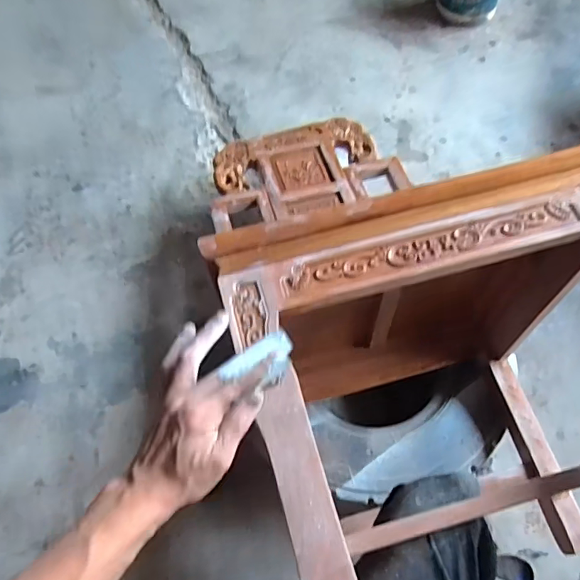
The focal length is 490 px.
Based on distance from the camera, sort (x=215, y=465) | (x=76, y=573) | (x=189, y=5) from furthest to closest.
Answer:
1. (x=189, y=5)
2. (x=215, y=465)
3. (x=76, y=573)

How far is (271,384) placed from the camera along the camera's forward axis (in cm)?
43.3

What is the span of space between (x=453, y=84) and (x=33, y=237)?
1145 mm

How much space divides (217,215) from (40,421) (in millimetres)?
559

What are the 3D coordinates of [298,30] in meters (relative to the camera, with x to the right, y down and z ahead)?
(0.030, -0.698, 1.518)

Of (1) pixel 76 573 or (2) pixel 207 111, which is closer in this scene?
(1) pixel 76 573

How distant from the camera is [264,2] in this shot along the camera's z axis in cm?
156.7

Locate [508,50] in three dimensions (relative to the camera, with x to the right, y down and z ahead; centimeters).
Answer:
(61.3, -64.6, 148.9)

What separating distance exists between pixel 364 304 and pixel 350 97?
828mm

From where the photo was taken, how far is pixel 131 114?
55.45 inches

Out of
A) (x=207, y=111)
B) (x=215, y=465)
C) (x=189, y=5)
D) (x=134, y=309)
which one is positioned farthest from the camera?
(x=189, y=5)

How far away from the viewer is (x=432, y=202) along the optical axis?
524 mm

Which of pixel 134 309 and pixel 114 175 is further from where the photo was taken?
pixel 114 175

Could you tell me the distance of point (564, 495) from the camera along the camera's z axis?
27.44 inches

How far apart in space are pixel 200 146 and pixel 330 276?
0.96m

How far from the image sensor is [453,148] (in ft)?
4.32

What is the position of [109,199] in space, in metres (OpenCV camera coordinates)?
(-0.436, -0.206, 1.278)

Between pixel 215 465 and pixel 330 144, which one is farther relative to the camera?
pixel 330 144

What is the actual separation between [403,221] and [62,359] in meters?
0.85

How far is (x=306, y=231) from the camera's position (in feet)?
1.67

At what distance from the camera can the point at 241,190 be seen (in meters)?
1.09

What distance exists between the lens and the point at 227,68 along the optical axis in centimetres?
147.2

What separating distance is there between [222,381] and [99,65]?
1.35 metres
